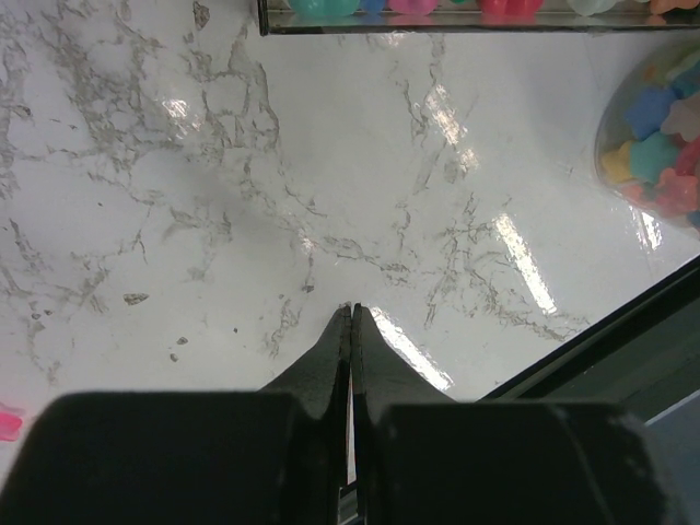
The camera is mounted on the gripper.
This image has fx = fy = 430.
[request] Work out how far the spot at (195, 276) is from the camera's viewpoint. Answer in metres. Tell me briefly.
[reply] Its depth is about 0.206 meters.
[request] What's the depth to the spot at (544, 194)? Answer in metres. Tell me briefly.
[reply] Looks like 0.231 meters.
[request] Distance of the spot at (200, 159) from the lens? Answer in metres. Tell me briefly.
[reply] Depth: 0.179 meters.
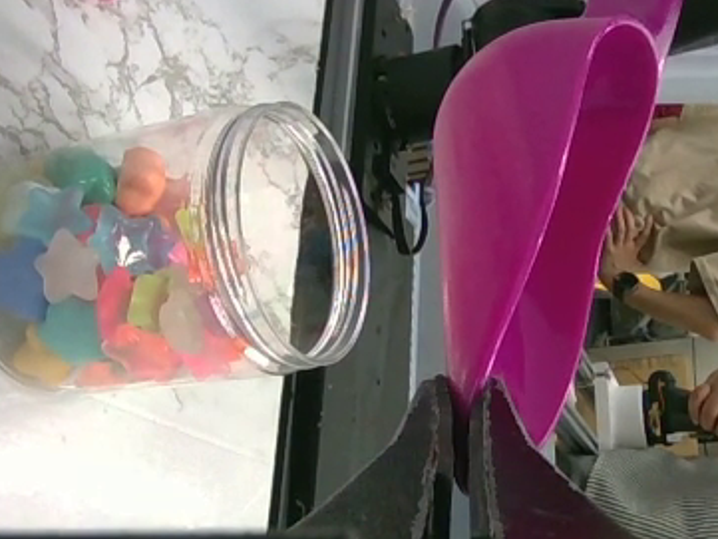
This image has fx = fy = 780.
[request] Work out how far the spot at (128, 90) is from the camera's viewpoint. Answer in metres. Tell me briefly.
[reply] Its depth is about 0.337 meters.
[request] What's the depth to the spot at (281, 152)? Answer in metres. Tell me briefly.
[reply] Looks like 0.258 meters.
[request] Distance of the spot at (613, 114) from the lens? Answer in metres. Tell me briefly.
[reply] Depth: 0.173 meters.
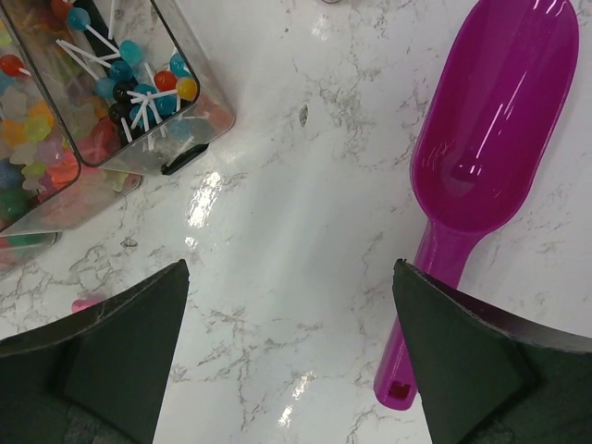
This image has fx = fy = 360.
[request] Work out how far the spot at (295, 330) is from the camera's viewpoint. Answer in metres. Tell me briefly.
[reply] Its depth is about 0.239 meters.
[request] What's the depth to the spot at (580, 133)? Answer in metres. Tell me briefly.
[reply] Looks like 0.209 meters.
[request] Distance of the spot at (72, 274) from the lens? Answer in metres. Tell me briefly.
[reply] Depth: 0.265 meters.
